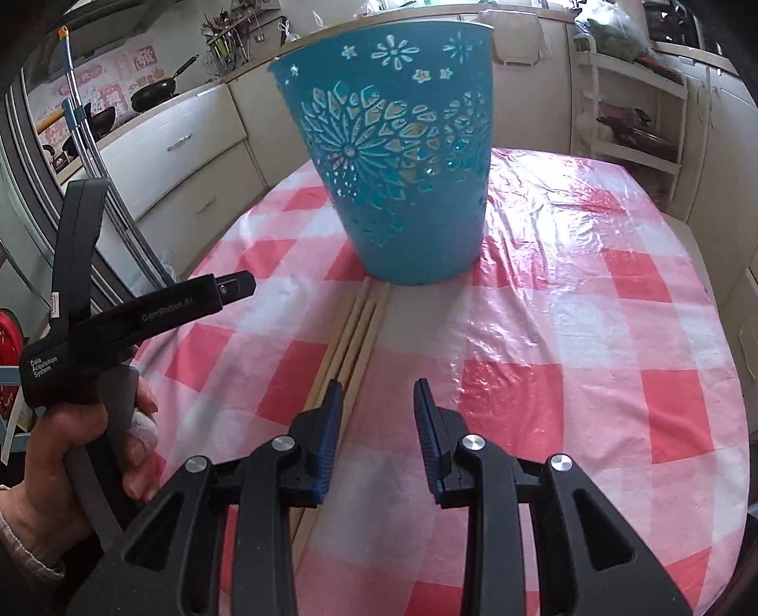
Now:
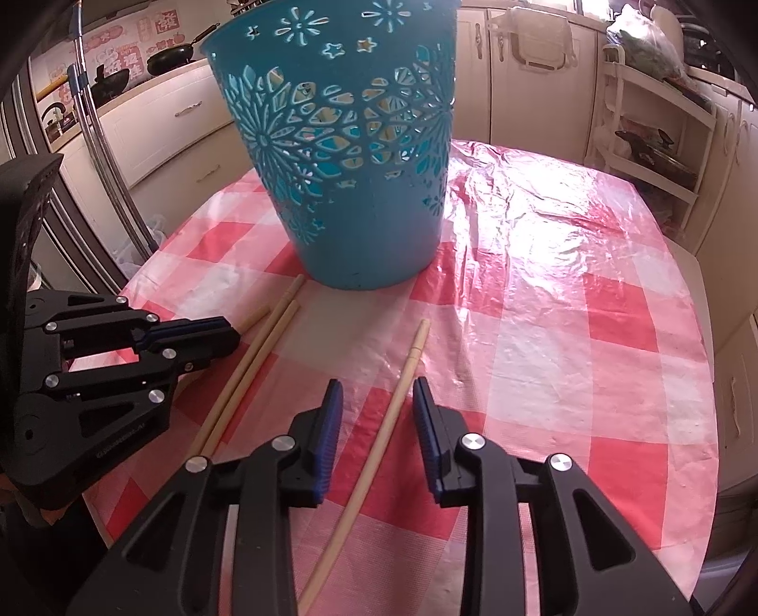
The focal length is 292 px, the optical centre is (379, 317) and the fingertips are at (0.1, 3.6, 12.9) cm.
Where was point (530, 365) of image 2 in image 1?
[581, 323]
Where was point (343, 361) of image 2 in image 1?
[433, 342]
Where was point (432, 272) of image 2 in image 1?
[484, 262]
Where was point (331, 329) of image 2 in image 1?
[412, 318]
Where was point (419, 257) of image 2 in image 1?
[474, 249]
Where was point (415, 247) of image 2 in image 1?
[472, 242]
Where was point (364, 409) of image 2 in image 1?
[464, 378]
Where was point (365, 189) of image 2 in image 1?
[439, 193]
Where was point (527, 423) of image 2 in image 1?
[592, 366]
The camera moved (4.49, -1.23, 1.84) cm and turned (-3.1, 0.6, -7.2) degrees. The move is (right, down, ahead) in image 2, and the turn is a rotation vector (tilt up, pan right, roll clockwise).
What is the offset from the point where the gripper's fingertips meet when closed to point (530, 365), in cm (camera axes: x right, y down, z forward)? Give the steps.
Same point in image 1: (581, 323)
Lens distortion: too large to triangulate
Estimated depth ≈ 12.8 cm
Right of the camera ≈ 7.4 cm
Down from the camera ≈ 2.3 cm
From the fingertips = (right, down, depth) - fingertips = (7.4, 2.3, 12.8) - (0.1, 3.6, 12.9) = (7.3, -1.3, -0.1) cm
Would the fingertips close on that exact spot? no
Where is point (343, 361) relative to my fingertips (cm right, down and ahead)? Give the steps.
Same point in image 1: (433, 342)
Lens distortion: small
Without the rotation = (433, 342) rotated by (3.1, -0.6, 7.2) degrees = (427, 332)
Parallax in x = 427 - 343 = 84 px
Pixels from centre = 427 - 379 = 48 px
Depth = (focal length × move right - pixels from centre × move ahead) / parallax = (292 × 4.49 - 48 × 1.84) / 84 = (1311.08 - 88.32) / 84 = 1222.76 / 84 = 14.6 cm
Right of the camera = (x - centre x) × depth / focal length = (343 - 379) × 14.6 / 292 = -1.8 cm
Down from the camera = (y - centre y) × depth / focal length = (361 - 317) × 14.6 / 292 = 2.2 cm
From the fingertips = (right, down, depth) - fingertips = (-1.8, 2.2, 14.6) - (0.1, 3.6, 12.9) = (-1.9, -1.4, 1.7) cm
Would the fingertips close on that exact spot? no
